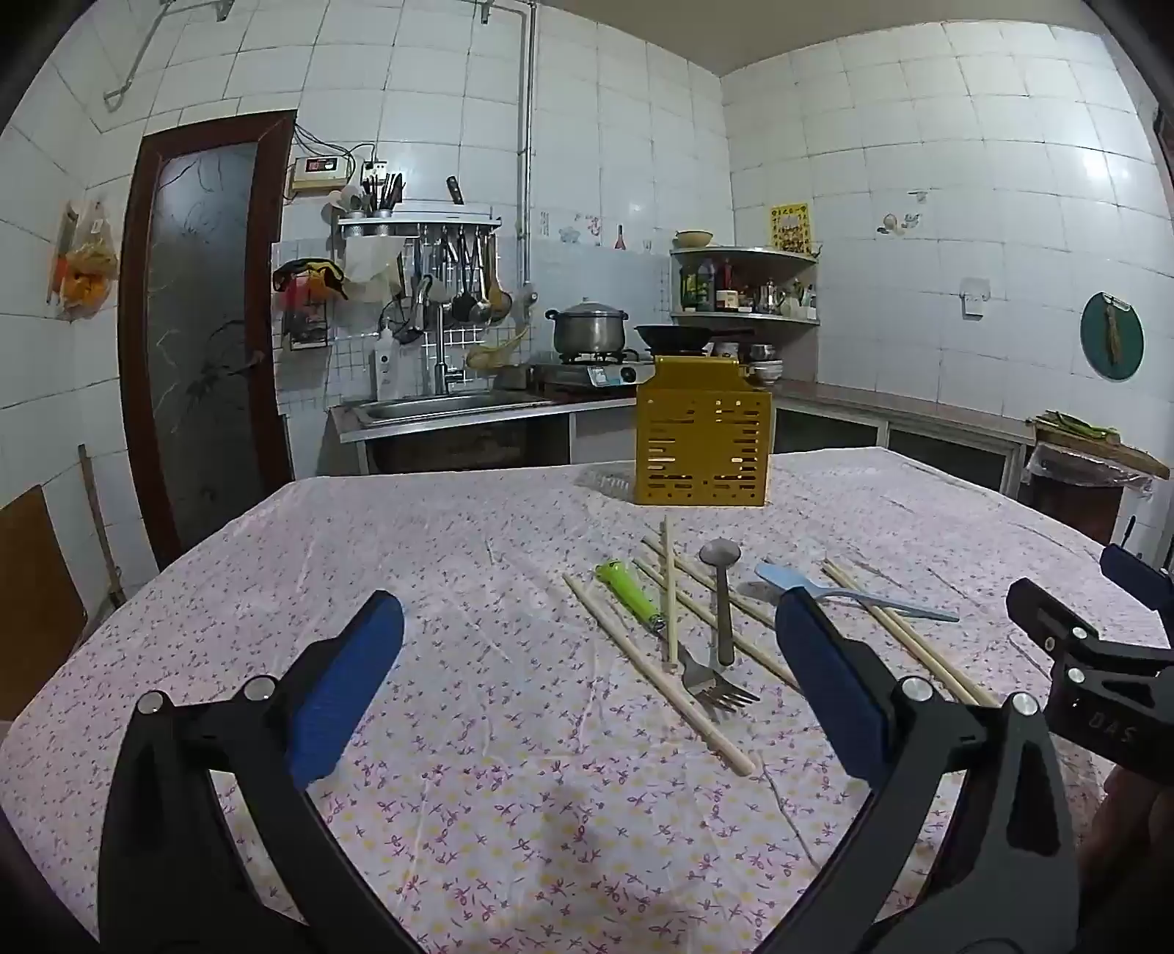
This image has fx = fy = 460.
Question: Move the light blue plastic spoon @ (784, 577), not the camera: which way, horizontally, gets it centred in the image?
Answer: Left

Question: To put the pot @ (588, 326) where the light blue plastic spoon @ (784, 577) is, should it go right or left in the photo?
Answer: Right

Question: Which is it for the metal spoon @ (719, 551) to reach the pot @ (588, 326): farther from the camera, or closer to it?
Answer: Farther

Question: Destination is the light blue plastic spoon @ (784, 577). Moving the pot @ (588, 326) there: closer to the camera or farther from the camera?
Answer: Closer

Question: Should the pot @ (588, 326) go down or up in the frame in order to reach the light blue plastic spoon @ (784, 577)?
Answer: Down

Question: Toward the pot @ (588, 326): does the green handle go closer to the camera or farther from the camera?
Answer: Farther

